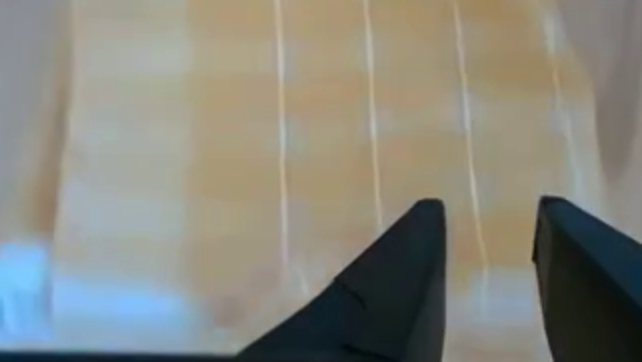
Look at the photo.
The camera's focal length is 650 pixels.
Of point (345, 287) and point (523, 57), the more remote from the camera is point (523, 57).
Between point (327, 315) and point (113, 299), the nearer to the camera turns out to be point (327, 315).
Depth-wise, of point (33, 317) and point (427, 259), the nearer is point (427, 259).
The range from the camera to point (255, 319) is 0.229 meters.
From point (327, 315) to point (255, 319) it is 0.166 meters.
